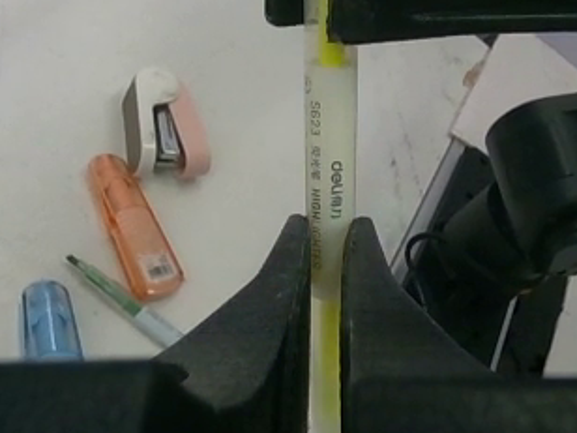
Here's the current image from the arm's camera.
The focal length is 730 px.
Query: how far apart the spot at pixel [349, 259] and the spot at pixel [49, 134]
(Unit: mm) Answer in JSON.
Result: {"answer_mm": 320}
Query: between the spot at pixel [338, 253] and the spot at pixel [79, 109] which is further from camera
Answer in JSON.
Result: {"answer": "spot at pixel [79, 109]"}
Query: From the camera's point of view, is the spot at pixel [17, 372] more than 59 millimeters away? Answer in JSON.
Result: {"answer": false}
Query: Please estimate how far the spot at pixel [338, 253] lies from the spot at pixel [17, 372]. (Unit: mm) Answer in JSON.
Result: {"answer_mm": 108}
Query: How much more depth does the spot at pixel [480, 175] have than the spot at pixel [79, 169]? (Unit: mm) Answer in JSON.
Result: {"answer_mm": 130}
